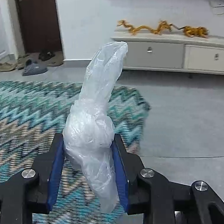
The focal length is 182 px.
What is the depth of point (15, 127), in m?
0.47
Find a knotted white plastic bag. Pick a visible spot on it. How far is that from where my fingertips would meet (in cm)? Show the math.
Where the fingertips would meet: at (88, 143), depth ~ 12.9 cm
Knotted white plastic bag: at (93, 130), depth ~ 11.1 cm
Forward = object depth - fingertip depth = 11.1 - 12.9 = -1.8 cm
Right of the fingertips ~ 0.3 cm
Down from the fingertips ~ -1.4 cm
Total distance = sqrt(forward**2 + right**2 + down**2) = sqrt((-1.8)**2 + 0.3**2 + (-1.4)**2) = 2.3 cm
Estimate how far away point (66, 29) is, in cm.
188.8
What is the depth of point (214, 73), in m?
1.38
